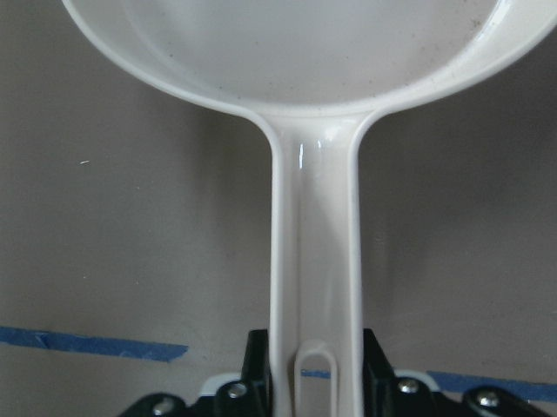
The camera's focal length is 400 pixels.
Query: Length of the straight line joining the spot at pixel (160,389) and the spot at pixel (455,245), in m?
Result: ~0.175 m.
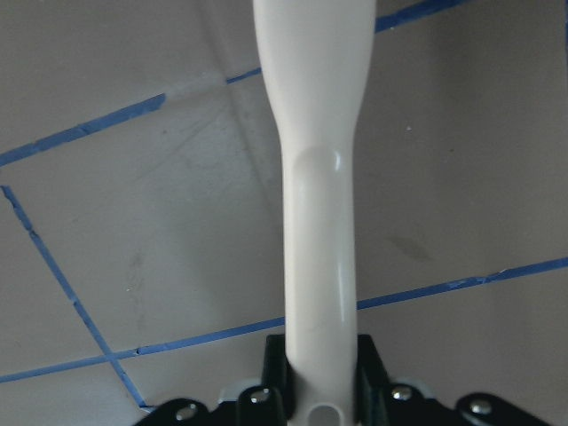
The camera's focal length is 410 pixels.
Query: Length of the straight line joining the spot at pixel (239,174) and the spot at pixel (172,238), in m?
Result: ~0.095 m.
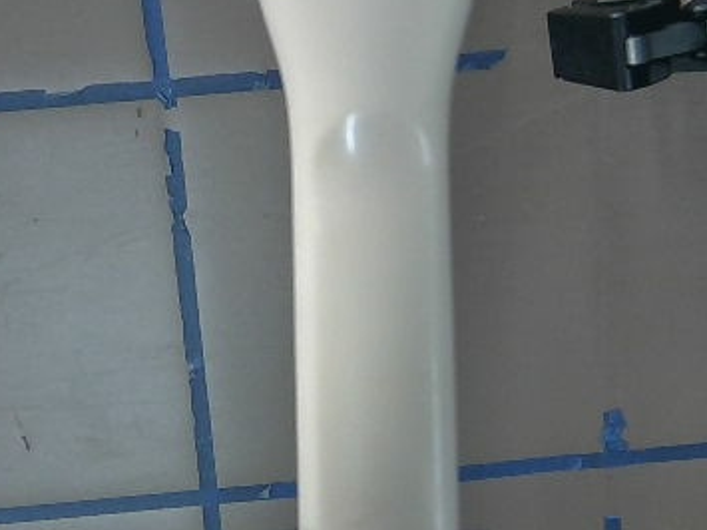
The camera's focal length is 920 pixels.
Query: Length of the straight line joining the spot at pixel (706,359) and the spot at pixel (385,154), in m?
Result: ~0.470 m.
